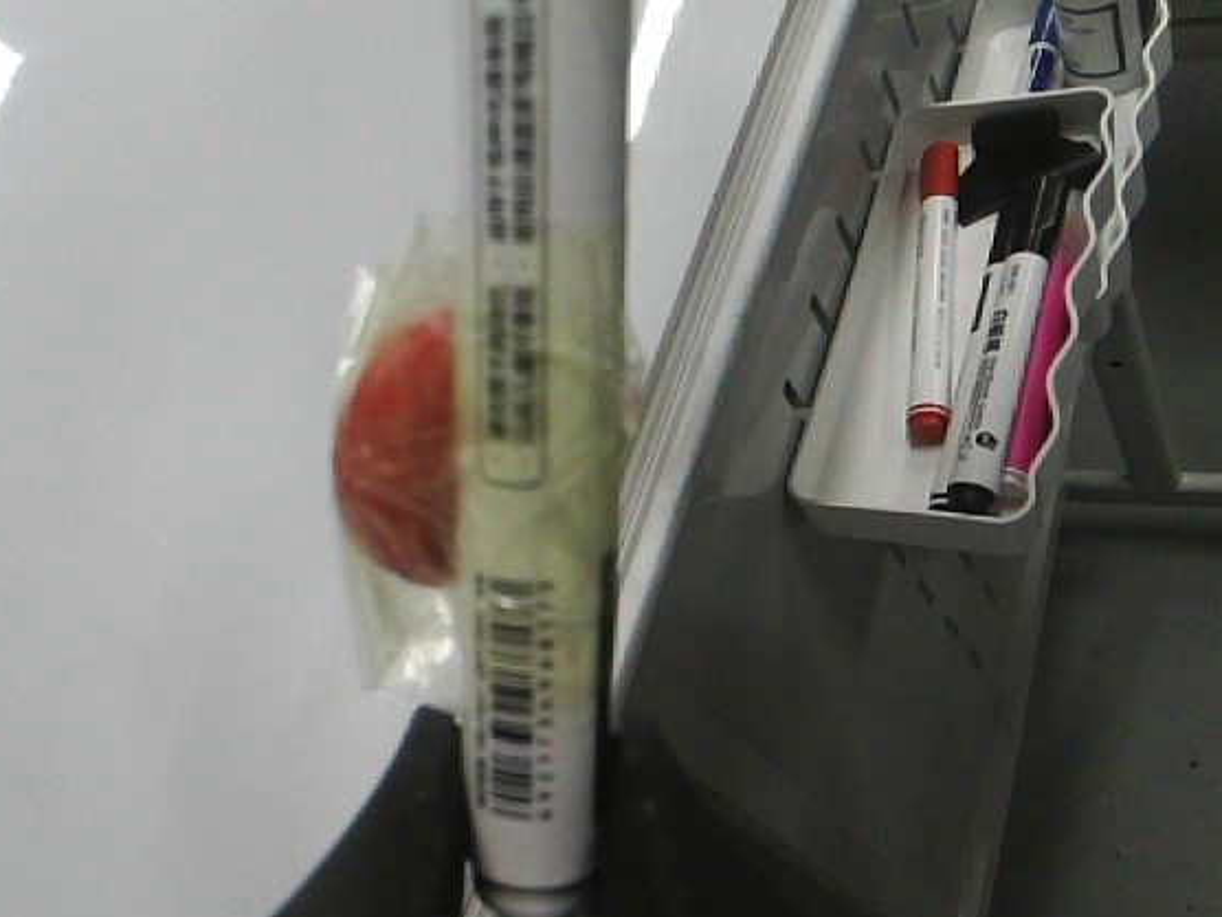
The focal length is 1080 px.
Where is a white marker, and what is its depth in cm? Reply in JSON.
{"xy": [543, 313], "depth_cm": 7.8}
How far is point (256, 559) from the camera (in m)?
0.227
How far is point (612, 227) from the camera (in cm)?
7.7
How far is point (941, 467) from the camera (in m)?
0.388
